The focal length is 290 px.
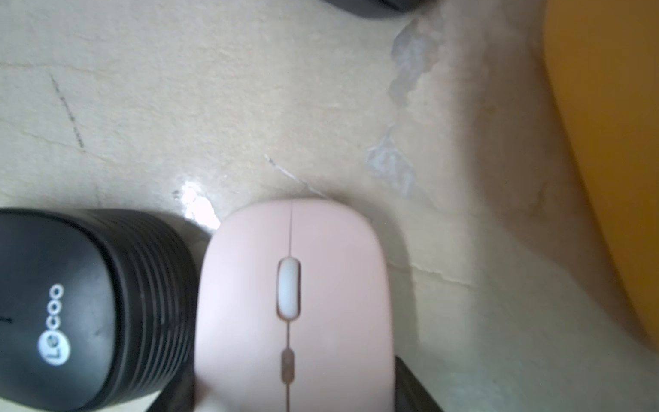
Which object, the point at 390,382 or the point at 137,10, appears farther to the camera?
the point at 137,10

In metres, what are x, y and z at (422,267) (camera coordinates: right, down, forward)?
(0.031, 0.020, 0.102)

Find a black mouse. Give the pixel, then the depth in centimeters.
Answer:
(34,308), 7.2 centimeters

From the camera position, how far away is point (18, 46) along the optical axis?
0.102 metres

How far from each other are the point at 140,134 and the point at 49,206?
0.046 meters

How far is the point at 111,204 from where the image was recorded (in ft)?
0.330

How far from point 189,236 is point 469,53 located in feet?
0.371

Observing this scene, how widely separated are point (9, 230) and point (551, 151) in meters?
0.173

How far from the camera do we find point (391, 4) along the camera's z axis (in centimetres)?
9.1

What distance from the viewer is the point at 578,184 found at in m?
0.103

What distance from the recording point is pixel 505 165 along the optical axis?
10.3 centimetres

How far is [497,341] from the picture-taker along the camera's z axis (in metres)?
0.102

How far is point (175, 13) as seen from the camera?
0.337 feet

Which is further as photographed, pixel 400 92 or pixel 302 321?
pixel 400 92

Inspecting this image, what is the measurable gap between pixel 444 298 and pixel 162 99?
12.1 cm

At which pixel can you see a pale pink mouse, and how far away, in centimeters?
[293,316], 7.6 centimeters

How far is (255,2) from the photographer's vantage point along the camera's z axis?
10.3 centimetres

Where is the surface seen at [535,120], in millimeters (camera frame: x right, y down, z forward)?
(66, -25, 104)
